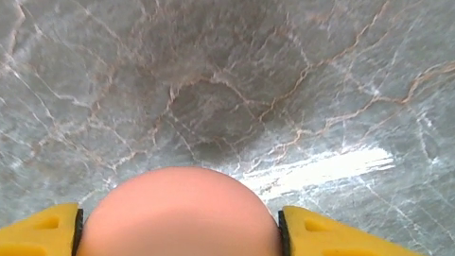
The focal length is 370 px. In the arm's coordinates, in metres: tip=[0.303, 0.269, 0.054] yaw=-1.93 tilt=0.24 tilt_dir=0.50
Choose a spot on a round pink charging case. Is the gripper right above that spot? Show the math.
Round pink charging case: pixel (177, 237)
Spot straight below the gripper: (187, 226)
Error right in the picture ≈ 0.002 m
Error up in the picture ≈ 0.012 m (measured in the arm's xy plane; from this camera angle, the point appears below the landing spot)
Picture right, in the arm's axes = (cos(yaw), sin(yaw)) = (cos(-1.93), sin(-1.93)) = (-0.352, -0.936)
Picture up, in the arm's axes = (-sin(yaw), cos(yaw)) = (0.936, -0.352)
Move = error right * picture right + error up * picture up = 0.002 * (-0.352, -0.936) + 0.012 * (0.936, -0.352) = (0.011, -0.006) m
Goal = tip + move = (0.303, 0.269) + (0.011, -0.006) = (0.314, 0.263) m
Length of the move = sqrt(0.011^2 + (-0.006)^2) = 0.013 m
Lined up (within 0.02 m)? 0.013 < 0.02, so yes
